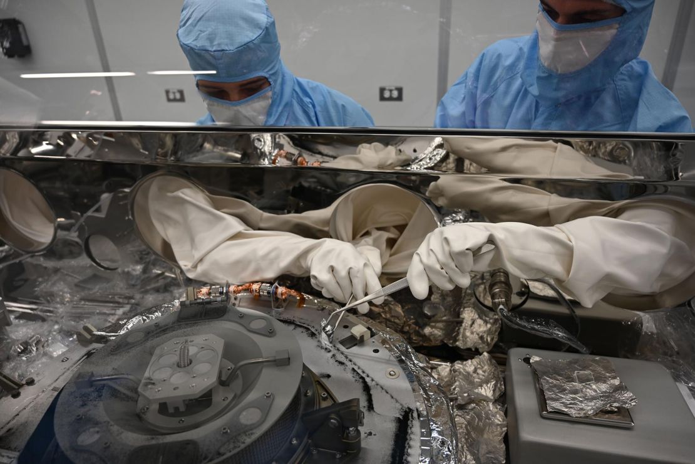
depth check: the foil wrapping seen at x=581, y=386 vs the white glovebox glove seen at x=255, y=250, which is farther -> The white glovebox glove is deeper.
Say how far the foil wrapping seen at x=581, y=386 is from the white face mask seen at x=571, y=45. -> Roughly 61.8 cm in a straight line.
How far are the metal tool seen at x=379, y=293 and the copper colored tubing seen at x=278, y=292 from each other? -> I'd say 22.6 cm.
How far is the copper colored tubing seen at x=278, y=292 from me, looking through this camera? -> Looks like 107.8 cm.
